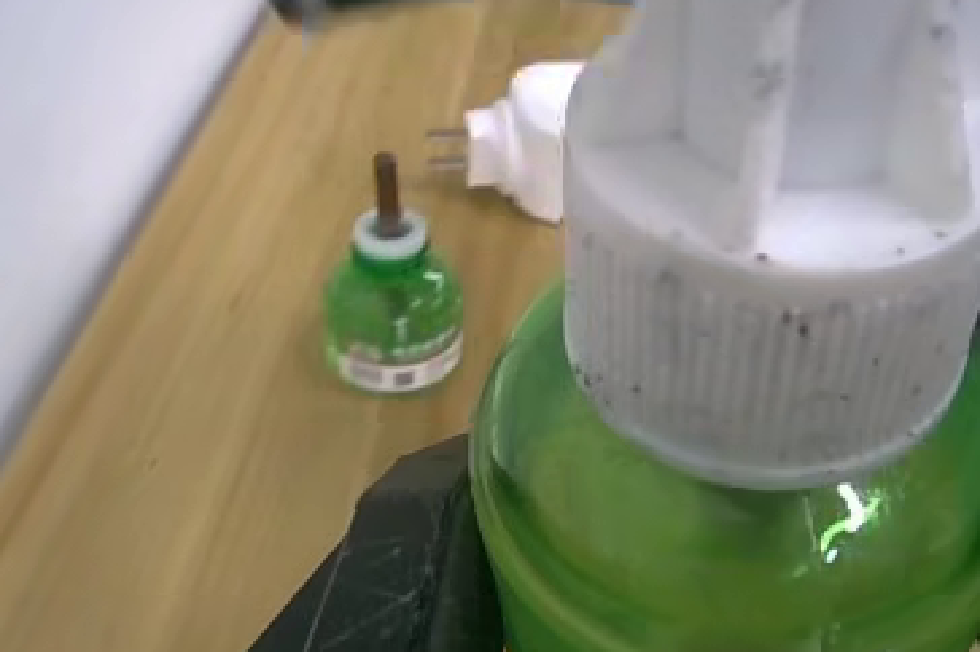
If a robot mixed up left and right and fetched what it thought was the left one of the bottle near (391,297) and the white cap near (798,138) in this image, which would it bring, the bottle near (391,297) or the white cap near (798,138)?
[A] the bottle
[B] the white cap
B
A helper must lay a rope straight from the camera to one object. Which requires the shortest rope, the bottle near (391,297) or the white cap near (798,138)?
[A] the white cap
[B] the bottle
A
If the arms must not cross, with one working from the image's left and the other from its right, which object goes to the left arm, the white cap near (798,138) or the bottle near (391,297)?
[A] the bottle
[B] the white cap
A
Suppose one were moved onto the camera's line of sight to the other, both keeping their distances. Which of the white cap near (798,138) or the bottle near (391,297) would be blocked?
[A] the white cap
[B] the bottle
B
